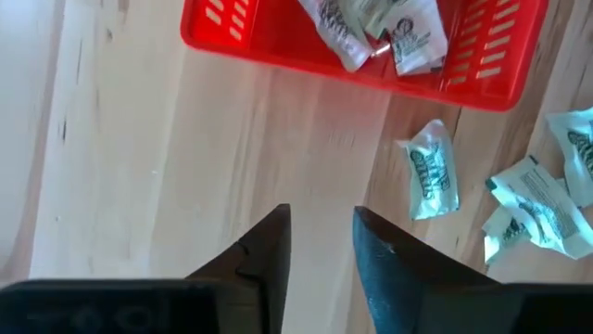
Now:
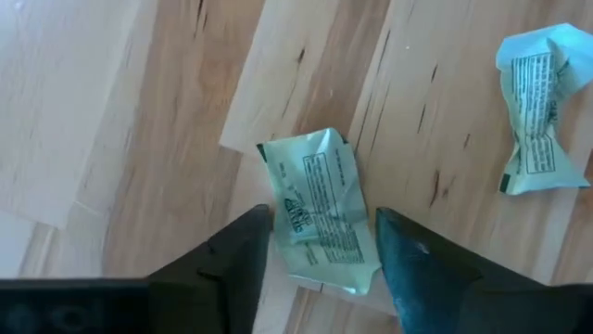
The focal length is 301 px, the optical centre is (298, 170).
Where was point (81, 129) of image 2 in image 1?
out of view
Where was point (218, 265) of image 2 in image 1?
on the gripper
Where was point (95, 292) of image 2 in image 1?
on the gripper
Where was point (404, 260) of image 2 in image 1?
on the gripper
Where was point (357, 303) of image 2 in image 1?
out of view
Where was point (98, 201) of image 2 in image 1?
out of view
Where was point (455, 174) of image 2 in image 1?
out of view
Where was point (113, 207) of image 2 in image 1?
out of view
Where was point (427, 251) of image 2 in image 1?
on the gripper
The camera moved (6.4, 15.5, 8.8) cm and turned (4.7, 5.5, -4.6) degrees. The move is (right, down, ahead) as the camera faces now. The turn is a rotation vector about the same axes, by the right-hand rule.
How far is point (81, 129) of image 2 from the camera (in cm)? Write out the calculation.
Match in image 1: out of view, so can't triangulate
Depth by eye ≈ 10.9 cm
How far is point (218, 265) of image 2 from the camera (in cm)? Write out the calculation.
Match in image 1: it moves with the camera, so can't triangulate
Depth by eye ≈ 6.5 cm
